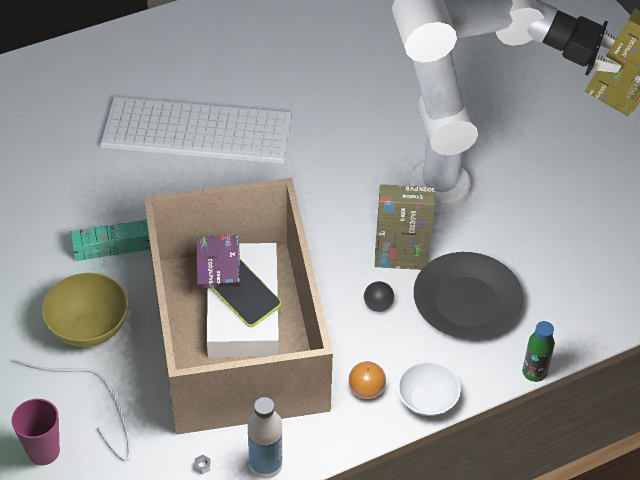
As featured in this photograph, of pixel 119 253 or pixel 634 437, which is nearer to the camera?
pixel 634 437

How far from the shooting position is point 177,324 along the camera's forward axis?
2452mm

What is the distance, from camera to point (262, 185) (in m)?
2.439

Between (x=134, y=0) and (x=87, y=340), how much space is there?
1704mm

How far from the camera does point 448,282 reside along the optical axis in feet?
8.265

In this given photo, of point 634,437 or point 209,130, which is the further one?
point 209,130

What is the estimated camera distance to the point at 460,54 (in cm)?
290.6

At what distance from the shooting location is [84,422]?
232.6 cm

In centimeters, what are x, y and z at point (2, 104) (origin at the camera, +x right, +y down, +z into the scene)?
(-63.3, -27.0, 279.3)

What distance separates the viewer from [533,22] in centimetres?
245.4

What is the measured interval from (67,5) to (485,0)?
1.676m

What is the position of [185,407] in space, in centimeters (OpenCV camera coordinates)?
(-21.7, 27.0, 225.6)

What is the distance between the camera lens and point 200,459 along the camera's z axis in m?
2.272

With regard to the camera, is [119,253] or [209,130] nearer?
[119,253]

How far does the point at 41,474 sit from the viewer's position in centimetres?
226.2

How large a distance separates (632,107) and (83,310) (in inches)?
41.15

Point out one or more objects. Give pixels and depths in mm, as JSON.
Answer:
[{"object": "ball", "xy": [379, 296], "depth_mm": 2441}]

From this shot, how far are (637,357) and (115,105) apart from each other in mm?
1374
